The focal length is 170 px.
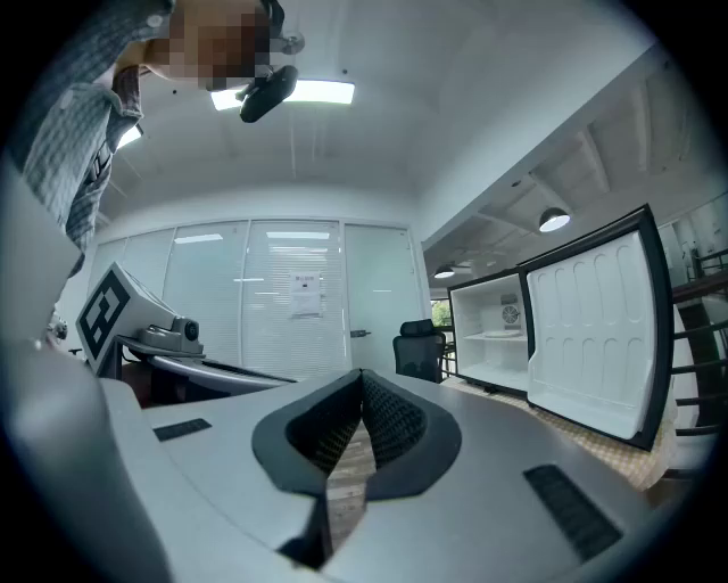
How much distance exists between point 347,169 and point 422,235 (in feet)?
4.917

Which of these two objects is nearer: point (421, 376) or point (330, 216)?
point (421, 376)

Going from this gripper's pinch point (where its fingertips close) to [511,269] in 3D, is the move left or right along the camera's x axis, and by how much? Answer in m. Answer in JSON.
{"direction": "right", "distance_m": 0.529}

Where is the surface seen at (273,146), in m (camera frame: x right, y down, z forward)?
(-1.313, -2.053, 1.895)

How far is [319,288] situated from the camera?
1809 millimetres

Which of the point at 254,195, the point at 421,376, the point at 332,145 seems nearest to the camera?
the point at 421,376

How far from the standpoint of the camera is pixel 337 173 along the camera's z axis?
2211 millimetres

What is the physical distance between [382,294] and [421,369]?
0.926 meters

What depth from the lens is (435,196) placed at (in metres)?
1.990

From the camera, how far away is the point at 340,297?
6.079 feet

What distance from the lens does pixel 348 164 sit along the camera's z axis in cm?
230.1

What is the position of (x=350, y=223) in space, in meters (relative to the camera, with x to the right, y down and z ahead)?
(-0.166, -0.806, 2.076)

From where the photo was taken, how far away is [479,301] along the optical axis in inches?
33.09

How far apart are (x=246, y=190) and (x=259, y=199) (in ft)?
0.923

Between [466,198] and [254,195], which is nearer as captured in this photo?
[466,198]

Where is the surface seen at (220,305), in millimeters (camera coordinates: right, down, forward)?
(-1508, 187, 1483)

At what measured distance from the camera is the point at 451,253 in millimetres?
4276

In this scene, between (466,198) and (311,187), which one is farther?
(311,187)

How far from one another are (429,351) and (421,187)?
224.1 cm

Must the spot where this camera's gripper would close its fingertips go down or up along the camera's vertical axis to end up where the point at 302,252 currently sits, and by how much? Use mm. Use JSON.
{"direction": "up", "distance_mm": 454}

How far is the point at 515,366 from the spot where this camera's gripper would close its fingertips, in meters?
0.925

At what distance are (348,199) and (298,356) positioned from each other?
79.25 inches

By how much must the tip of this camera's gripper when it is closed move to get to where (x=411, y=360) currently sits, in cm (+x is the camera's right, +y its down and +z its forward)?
(45.5, 63.8, 142.4)

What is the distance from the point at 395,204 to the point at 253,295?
2191 millimetres

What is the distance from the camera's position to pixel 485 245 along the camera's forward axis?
12.926 feet

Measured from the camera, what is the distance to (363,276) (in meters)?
1.986

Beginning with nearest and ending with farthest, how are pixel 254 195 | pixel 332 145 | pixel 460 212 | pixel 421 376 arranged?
1. pixel 421 376
2. pixel 460 212
3. pixel 254 195
4. pixel 332 145
